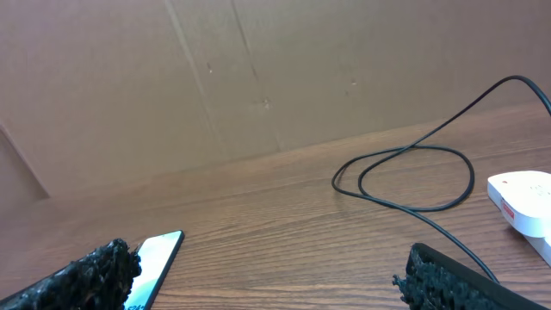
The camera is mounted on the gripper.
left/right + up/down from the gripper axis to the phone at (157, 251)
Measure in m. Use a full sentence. The gripper should go 0.185 m to the left and 0.252 m down.
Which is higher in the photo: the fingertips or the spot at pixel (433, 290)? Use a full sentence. The fingertips are higher in the photo.
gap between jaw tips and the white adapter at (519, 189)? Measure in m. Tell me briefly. I estimate 0.315 m.
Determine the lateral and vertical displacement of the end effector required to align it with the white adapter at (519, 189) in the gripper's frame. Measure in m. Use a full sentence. It's 0.251 m to the right and 0.080 m down in the gripper's frame.
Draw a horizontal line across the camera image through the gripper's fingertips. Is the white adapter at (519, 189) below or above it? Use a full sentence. The white adapter at (519, 189) appears above the gripper's fingertips in the camera image.
